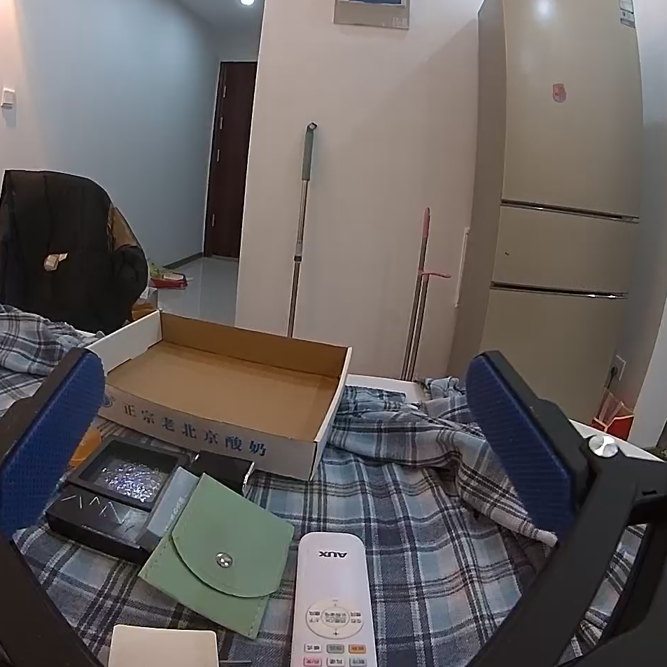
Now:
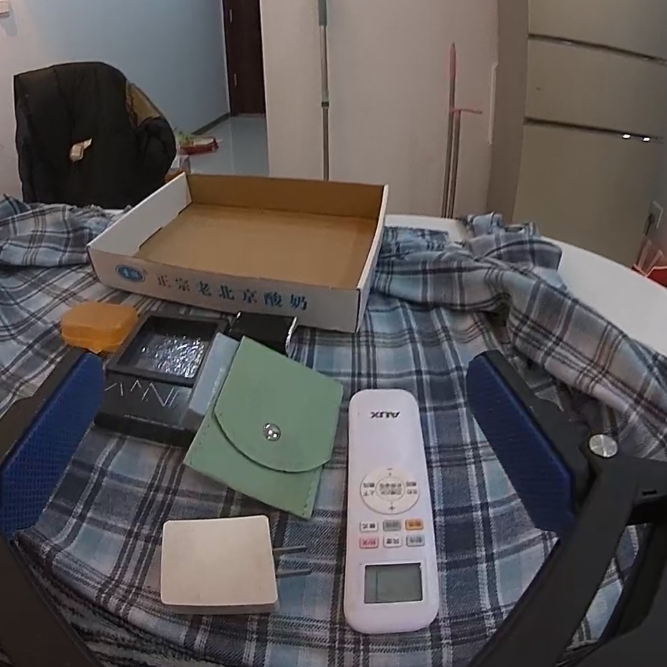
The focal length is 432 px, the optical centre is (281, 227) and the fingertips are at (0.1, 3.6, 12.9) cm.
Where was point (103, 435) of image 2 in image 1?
[58, 539]
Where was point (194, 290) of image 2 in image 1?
[158, 424]
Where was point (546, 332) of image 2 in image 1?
[494, 485]
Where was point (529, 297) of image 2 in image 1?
[478, 455]
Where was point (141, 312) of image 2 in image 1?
[104, 435]
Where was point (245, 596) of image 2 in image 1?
out of view
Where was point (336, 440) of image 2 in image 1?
[285, 574]
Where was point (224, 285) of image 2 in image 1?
[187, 423]
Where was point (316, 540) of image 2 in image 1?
[260, 658]
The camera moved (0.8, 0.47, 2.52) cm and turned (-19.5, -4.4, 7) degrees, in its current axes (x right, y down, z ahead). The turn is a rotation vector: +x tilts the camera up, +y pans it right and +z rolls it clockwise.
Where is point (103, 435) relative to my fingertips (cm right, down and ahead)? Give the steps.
In image 1: (58, 539)
Lens distortion: too large to triangulate
Estimated depth ≈ 22.3 cm
Right of the camera ≈ -10.8 cm
Down from the camera ≈ 12.6 cm
Offset = (right, down, depth) − fingertips = (-10.8, 12.6, 22.3) − (0.1, 3.6, 12.9) = (-10.9, 9.0, 9.4) cm
Between the fingers? no
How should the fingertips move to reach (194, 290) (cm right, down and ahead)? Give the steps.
In image 1: (158, 424)
Lens distortion: too large to triangulate
Estimated depth ≈ 32.8 cm
Right of the camera ≈ -6.8 cm
Down from the camera ≈ 4.9 cm
Offset = (right, down, depth) − fingertips = (-6.8, 4.9, 32.8) − (0.1, 3.6, 12.9) = (-6.9, 1.3, 19.9) cm
Between the fingers? no
